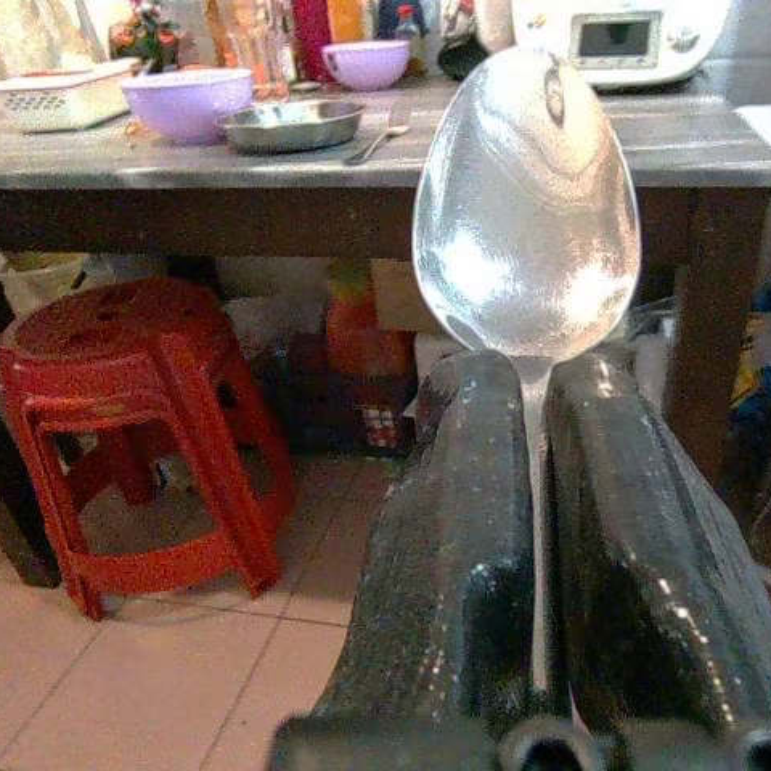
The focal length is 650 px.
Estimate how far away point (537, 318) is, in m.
0.114
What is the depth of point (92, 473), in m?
1.159
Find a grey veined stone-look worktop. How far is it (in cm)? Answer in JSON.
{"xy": [657, 142], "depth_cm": 59.6}
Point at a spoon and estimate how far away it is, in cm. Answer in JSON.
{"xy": [526, 203], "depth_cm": 11.8}
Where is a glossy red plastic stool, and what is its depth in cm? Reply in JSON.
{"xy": [119, 418], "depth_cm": 87.3}
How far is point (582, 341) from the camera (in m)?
0.111
